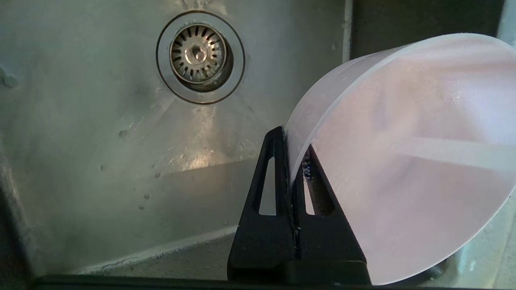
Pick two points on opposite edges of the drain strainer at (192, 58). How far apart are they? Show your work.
Real size ≈ 11.7 cm
Edges: (157, 58), (243, 58)
Size in the image = 243 - 157 = 86 px
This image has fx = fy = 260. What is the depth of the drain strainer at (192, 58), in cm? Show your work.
Depth = focal length × real size / size in the image = 260 × 11.7 / 86 = 35.4 cm
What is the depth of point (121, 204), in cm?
35.0
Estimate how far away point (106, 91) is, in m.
0.320
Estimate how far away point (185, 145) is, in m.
0.369
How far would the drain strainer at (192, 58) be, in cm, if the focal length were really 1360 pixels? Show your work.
Depth = focal length × real size / size in the image = 1360 × 11.7 / 86 = 185.0 cm
